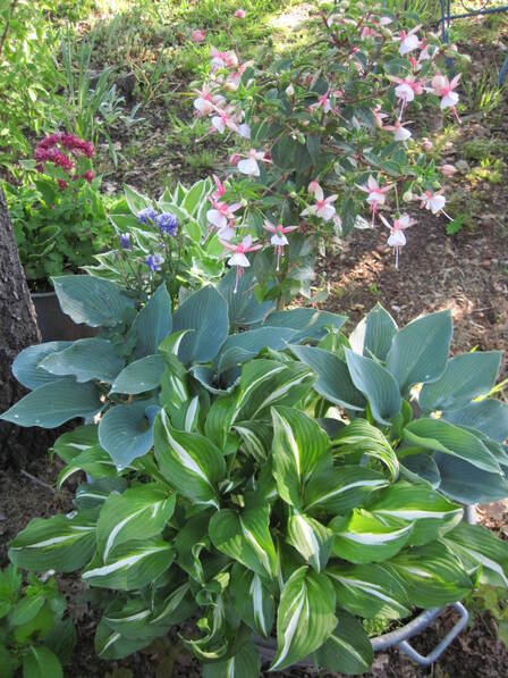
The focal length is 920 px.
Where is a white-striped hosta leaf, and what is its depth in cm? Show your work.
Pixel: (295, 451)
Endpoints: (294, 505), (297, 410)
Span in pixels = sqrt((297 - 294)**2 + (505 - 410)**2) = 95 px
Real span ~ 13.8 cm
Distance = focal length * real span / span in pixels = 920 * 13.8 / 95 = 133.6 cm
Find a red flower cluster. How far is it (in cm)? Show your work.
Pixel: (64, 155)
Endpoints: (36, 145), (92, 172)
Span in pixels = sqrt((92 - 36)**2 + (172 - 145)**2) = 62 px
Real span ~ 12.4 cm
Distance = focal length * real span / span in pixels = 920 * 12.4 / 62 = 184.0 cm
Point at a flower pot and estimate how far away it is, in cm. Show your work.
Pixel: (57, 320)
Endpoints: (32, 299), (84, 337)
Span in pixels = sqrt((84 - 32)**2 + (337 - 299)**2) = 64 px
Real span ~ 13.3 cm
Distance = focal length * real span / span in pixels = 920 * 13.3 / 64 = 191.2 cm
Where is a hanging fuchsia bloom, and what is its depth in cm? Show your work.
Pixel: (240, 256)
Endpoints: (235, 293), (246, 235)
Span in pixels = sqrt((246 - 235)**2 + (293 - 235)**2) = 59 px
Real span ~ 9.0 cm
Distance = focal length * real span / span in pixels = 920 * 9.0 / 59 = 140.3 cm
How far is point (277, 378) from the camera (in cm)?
140.7
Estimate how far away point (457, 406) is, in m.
1.533
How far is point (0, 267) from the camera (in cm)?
156.0
